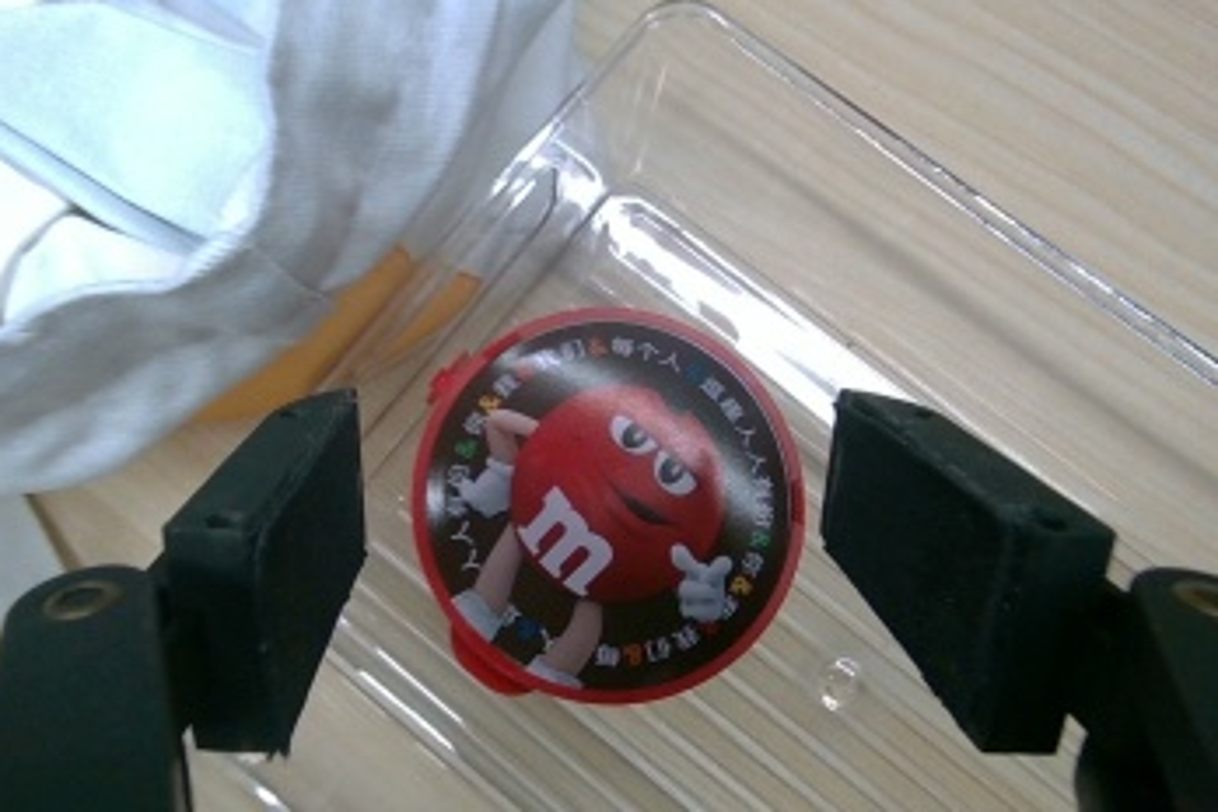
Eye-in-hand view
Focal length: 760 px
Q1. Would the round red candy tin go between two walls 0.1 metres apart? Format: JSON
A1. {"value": true}

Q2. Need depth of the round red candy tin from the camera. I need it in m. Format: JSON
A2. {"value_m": 0.121}

